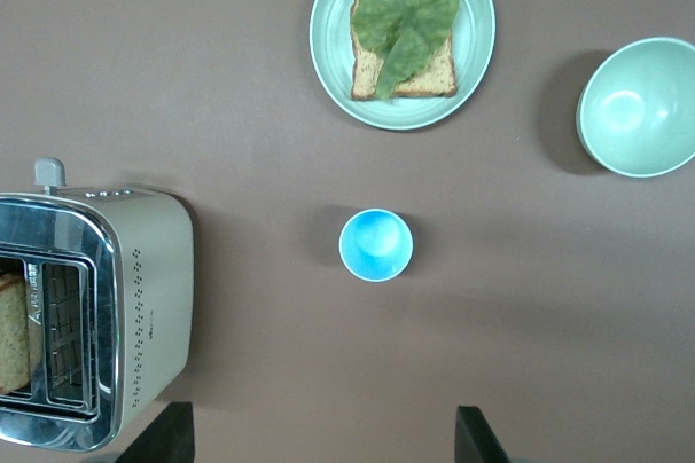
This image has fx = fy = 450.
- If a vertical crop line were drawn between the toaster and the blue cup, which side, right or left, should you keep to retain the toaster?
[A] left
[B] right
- A
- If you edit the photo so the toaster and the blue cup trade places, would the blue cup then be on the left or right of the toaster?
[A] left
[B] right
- A
